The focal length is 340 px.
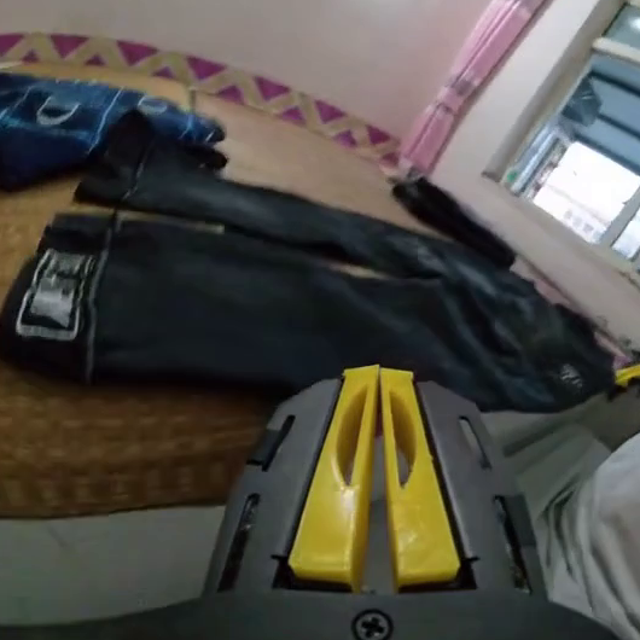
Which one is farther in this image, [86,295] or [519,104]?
[519,104]

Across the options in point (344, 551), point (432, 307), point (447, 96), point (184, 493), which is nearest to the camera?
point (344, 551)

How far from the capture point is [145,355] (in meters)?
0.184

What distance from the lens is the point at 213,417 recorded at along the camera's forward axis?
0.195m

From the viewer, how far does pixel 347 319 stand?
322 millimetres

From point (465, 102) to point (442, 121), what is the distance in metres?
0.231

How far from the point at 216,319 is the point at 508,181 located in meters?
2.259

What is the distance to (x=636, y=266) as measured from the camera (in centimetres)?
124.7

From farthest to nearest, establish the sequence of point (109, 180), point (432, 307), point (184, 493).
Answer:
1. point (432, 307)
2. point (109, 180)
3. point (184, 493)

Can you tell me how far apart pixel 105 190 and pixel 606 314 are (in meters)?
1.869

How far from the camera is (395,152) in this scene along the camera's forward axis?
8.125 ft

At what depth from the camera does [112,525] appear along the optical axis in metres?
0.140

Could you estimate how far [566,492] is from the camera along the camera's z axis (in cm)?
52.9

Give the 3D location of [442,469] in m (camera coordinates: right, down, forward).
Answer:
(0.029, 0.036, 0.074)

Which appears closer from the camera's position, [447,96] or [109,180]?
[109,180]

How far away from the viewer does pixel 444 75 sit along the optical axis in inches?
80.91

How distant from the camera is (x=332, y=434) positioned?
9.1 cm

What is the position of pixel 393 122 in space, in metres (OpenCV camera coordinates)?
(0.482, -1.491, 2.302)

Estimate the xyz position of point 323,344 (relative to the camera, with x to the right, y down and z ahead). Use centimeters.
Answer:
(0.2, 2.0, 27.7)

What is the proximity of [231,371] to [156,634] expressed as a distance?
173 mm

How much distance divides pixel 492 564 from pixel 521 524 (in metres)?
0.013

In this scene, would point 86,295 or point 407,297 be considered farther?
point 407,297

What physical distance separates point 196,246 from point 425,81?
259.0cm
